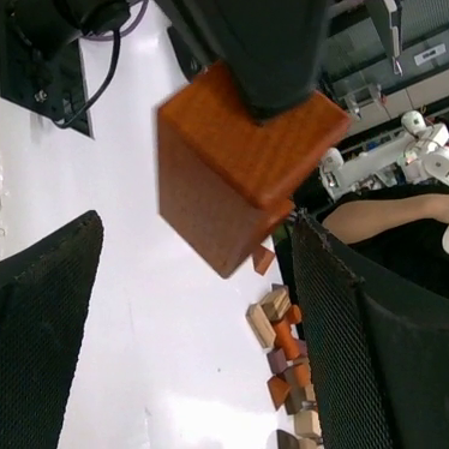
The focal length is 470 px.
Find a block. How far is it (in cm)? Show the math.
Pixel: (262, 328)
Endpoints: (251, 307), (272, 346)
Size in the image = sqrt((272 - 251)^2 + (346 - 307)^2) = 44 px
Real size ≈ 6.9 cm
Distance from the camera = focal length * real size / size in the image = 470 * 6.9 / 44 = 73.7 cm
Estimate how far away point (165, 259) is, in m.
0.56
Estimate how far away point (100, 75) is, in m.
0.59
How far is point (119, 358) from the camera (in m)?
0.44
